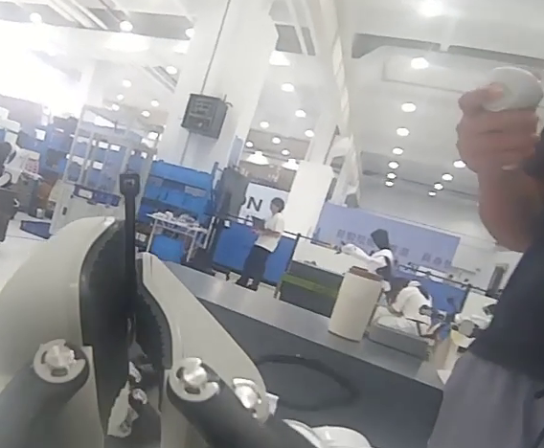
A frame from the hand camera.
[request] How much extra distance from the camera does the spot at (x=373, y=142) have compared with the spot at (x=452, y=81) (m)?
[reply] 1.48 meters
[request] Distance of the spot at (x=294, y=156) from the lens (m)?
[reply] 8.67 meters
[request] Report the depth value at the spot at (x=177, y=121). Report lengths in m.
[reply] 5.45 meters
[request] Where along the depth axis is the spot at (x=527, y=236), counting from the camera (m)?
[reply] 0.94 meters
